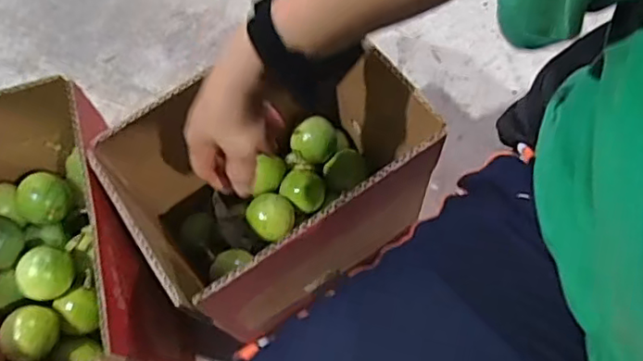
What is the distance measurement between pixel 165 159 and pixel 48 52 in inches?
17.42

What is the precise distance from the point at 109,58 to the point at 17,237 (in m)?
0.37

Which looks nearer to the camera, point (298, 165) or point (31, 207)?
point (31, 207)

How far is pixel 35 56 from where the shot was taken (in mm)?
923

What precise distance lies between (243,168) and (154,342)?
0.811ft

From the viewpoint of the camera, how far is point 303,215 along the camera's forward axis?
28.03 inches

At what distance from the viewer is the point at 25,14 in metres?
0.95

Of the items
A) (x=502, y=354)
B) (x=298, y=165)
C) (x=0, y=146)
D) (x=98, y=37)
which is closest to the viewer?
(x=502, y=354)

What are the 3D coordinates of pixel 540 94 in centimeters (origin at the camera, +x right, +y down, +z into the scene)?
(18.1, -7.1, 49.7)

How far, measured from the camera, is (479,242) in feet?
1.31

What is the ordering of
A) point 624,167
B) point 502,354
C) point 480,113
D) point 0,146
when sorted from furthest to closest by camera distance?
point 480,113, point 0,146, point 502,354, point 624,167

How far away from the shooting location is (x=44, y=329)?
0.59m

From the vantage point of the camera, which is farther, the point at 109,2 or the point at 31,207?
the point at 109,2

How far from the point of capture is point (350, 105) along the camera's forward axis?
0.70 m

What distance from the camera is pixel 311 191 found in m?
0.70

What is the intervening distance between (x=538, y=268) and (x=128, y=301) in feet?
1.12

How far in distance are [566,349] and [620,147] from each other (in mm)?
157

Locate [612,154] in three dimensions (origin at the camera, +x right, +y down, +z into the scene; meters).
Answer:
(0.135, -0.012, 0.279)

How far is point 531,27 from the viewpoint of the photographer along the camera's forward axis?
1.042 ft

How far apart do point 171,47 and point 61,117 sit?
1.097 ft

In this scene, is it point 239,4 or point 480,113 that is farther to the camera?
point 239,4

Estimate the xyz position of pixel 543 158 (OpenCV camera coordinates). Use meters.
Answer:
(0.144, -0.014, 0.390)

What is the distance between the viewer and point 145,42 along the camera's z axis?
2.995 ft
